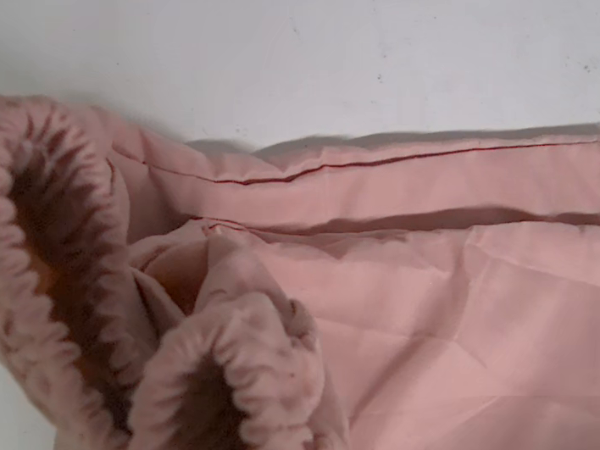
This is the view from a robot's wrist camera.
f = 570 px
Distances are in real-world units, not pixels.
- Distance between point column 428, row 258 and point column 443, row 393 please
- Around 6.9 centimetres.
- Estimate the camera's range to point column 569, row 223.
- It's about 36.4 centimetres away.
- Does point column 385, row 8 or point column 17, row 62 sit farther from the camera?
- Point column 385, row 8.
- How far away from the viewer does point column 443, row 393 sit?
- It's 30.6 centimetres away.
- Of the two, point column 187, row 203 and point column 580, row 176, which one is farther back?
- Point column 580, row 176.
